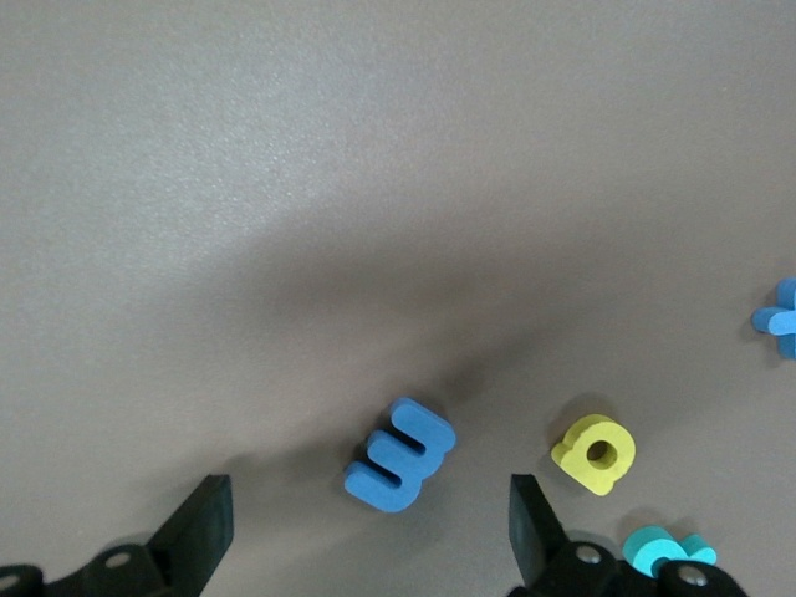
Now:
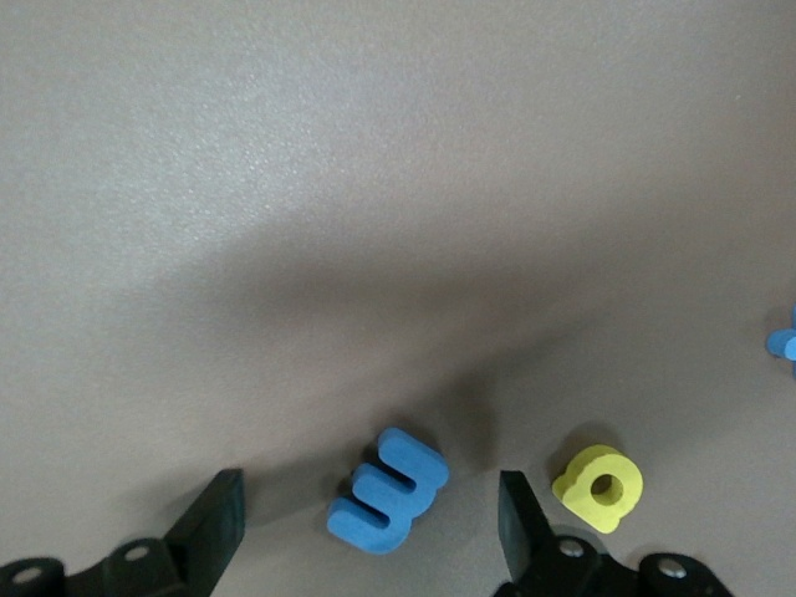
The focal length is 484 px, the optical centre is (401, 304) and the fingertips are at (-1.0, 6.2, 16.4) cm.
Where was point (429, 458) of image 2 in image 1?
[438, 425]
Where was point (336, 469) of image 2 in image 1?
[351, 435]
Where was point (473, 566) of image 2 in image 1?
[478, 526]
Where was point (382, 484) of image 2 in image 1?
[394, 448]
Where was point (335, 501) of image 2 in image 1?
[351, 464]
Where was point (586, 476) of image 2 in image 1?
[582, 443]
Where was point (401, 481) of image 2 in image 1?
[412, 446]
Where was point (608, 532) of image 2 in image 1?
[603, 495]
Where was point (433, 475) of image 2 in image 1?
[441, 440]
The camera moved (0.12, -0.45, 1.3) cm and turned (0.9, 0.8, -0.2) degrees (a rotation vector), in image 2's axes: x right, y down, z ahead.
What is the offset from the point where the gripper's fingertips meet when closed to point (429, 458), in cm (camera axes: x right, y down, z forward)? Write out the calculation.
Match in image 1: (438, 425)
Lens distortion: small
Corrected for the turn = (438, 425) rotated by (-0.9, -0.8, 0.2) degrees = (431, 433)
Parallax in y = 433 − 458 = -25 px
Pixels from centre = 433 − 304 = 129 px
Depth = (focal length × move down − pixels from centre × move ahead) / parallax = (484 × (-0.45) − 129 × 1.3) / (-25) = (-217.8 − 167.7) / (-25) = -385.5 / (-25) = 15.4 cm
Right of the camera = (x − centre x) × depth / focal length = (429 − 401) × 15.4 / 484 = 0.9 cm
Down from the camera = (y − centre y) × depth / focal length = (458 − 304) × 15.4 / 484 = 4.9 cm
Offset = (right, down, depth) − fingertips = (0.9, 4.9, 15.4) − (-1.0, 6.2, 16.4) = (1.9, -1.3, -1.0) cm
Between the fingers? maybe
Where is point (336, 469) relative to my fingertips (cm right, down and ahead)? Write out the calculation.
Match in image 1: (351, 435)
Lens distortion: small
Corrected for the turn = (351, 435) rotated by (-0.9, -0.8, 0.2) degrees = (343, 443)
Parallax in y = 443 − 469 = -26 px
Pixels from centre = 443 − 304 = 139 px
Depth = (focal length × move down − pixels from centre × move ahead) / parallax = (484 × (-0.45) − 139 × 1.3) / (-26) = (-217.8 − 180.7) / (-26) = -398.5 / (-26) = 15.3 cm
Right of the camera = (x − centre x) × depth / focal length = (336 − 401) × 15.3 / 484 = -2.1 cm
Down from the camera = (y − centre y) × depth / focal length = (469 − 304) × 15.3 / 484 = 5.2 cm
Offset = (right, down, depth) − fingertips = (-2.1, 5.2, 15.3) − (-1.0, 6.2, 16.4) = (-1.1, -1.0, -1.1) cm
Between the fingers? maybe
